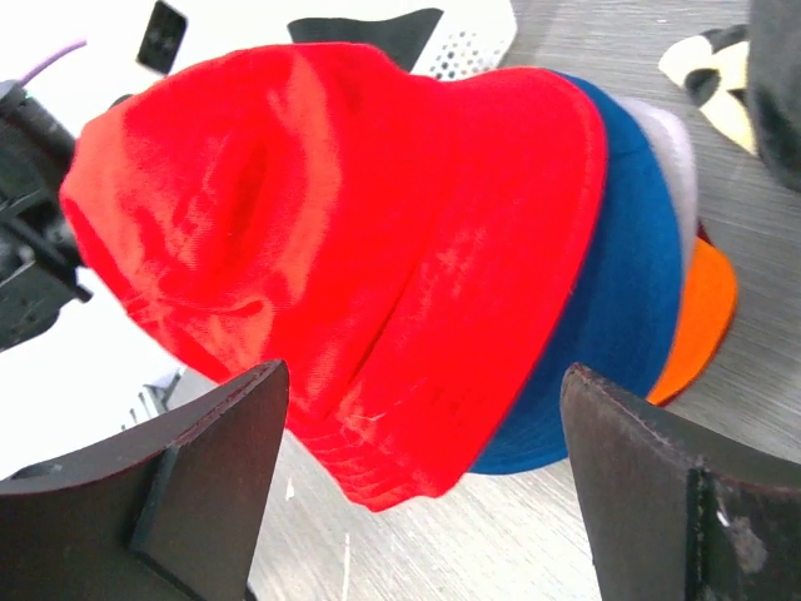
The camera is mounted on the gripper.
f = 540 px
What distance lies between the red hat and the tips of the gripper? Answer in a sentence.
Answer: The red hat is 6.0 centimeters away.
